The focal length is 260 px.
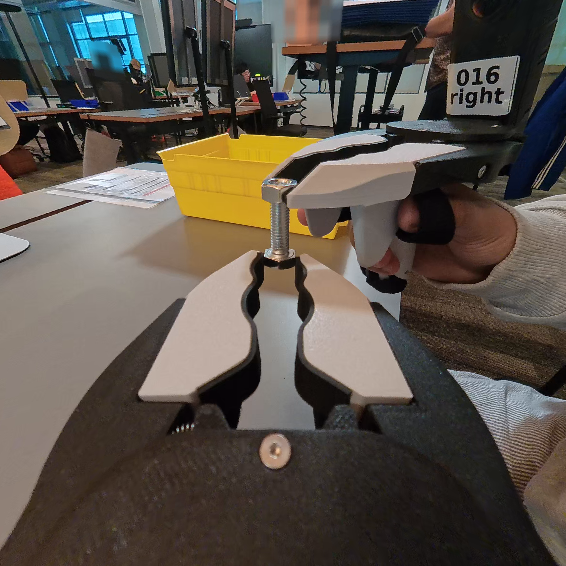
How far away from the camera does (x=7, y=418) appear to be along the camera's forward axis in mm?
179

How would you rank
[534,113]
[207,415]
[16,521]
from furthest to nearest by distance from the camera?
[534,113]
[16,521]
[207,415]

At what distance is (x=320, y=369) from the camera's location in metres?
0.07

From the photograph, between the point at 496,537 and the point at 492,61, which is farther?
the point at 492,61

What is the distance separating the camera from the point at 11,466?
0.518ft

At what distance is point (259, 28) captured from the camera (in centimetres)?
454.6

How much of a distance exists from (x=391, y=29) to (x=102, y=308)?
1693 mm

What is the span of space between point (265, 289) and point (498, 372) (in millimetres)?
1181

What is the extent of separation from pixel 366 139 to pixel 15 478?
0.943 ft

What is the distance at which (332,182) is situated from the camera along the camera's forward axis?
11.0cm

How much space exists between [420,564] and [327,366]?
38 millimetres

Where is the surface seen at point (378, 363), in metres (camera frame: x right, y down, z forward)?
(0.026, 0.022, 0.073)

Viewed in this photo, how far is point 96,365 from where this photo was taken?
213mm

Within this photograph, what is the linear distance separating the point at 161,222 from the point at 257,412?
1.189 feet

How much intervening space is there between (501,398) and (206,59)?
1467 millimetres

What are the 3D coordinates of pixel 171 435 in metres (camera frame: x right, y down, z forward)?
(-0.022, 0.031, 0.053)

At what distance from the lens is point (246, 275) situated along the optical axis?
0.11m

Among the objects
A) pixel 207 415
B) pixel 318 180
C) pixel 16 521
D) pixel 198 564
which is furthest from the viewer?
pixel 16 521

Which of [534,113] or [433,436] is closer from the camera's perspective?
[433,436]

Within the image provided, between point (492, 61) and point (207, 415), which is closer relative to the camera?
point (207, 415)

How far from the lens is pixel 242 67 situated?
423.0 cm

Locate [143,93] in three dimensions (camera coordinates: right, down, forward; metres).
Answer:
(-1.631, -2.225, 2.940)

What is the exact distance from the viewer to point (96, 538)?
41 mm
